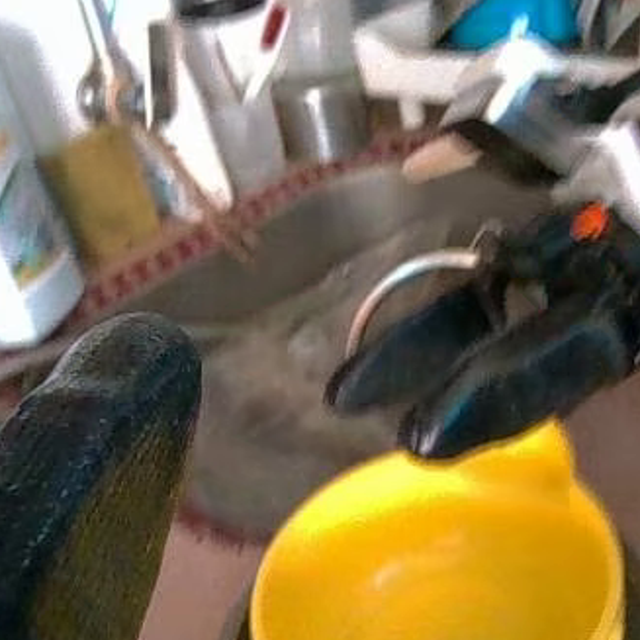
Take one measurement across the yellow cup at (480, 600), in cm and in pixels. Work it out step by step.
True span ≈ 10.5 cm
Edge pixels: (253, 600), (623, 600)
Apparent span = 623 - 253 = 370 px
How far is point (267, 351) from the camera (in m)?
0.608
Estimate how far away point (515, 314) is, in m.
0.295
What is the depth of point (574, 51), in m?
0.679
